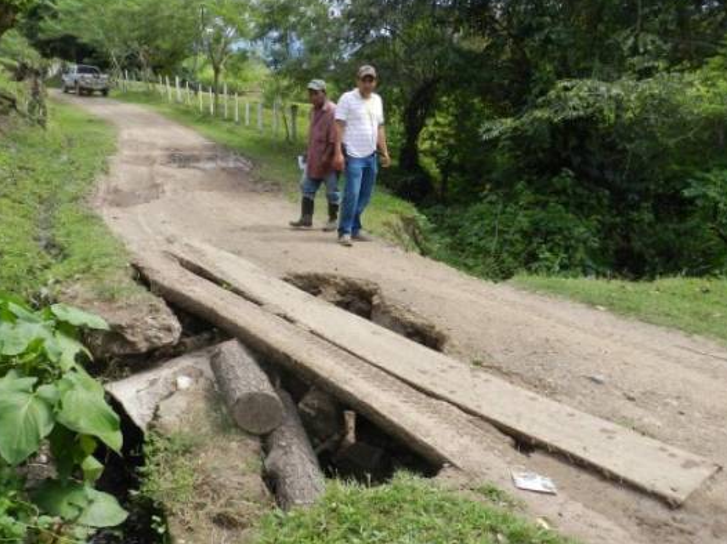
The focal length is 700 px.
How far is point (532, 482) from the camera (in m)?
3.70
